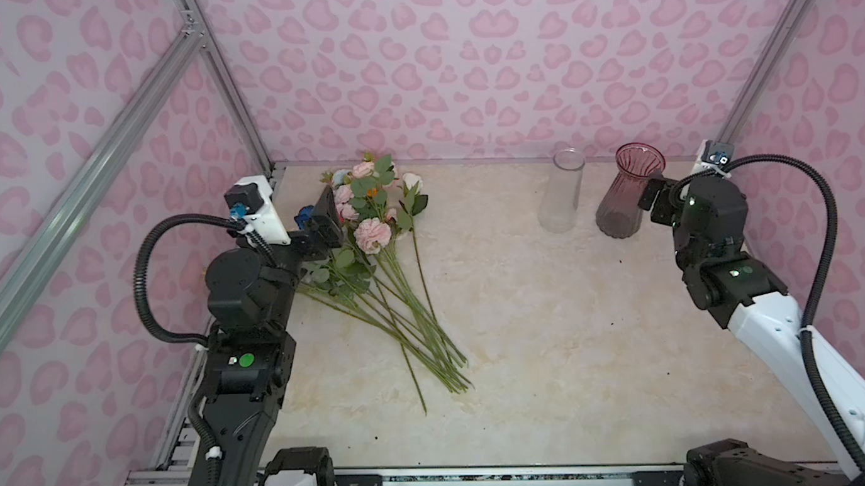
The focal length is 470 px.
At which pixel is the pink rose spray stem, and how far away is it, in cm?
(382, 296), 96.7 cm
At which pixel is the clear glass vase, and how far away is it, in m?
(556, 215), 1.120 m
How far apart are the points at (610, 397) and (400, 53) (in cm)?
81.0
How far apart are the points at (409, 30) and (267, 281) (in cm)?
66.4
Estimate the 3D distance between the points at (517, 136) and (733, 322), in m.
0.759
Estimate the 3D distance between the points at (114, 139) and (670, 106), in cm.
112.5
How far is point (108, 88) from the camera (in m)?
0.741
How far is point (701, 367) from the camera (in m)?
0.879
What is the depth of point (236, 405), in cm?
48.1
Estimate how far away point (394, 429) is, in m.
0.826
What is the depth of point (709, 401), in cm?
84.8
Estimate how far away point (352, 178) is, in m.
1.092
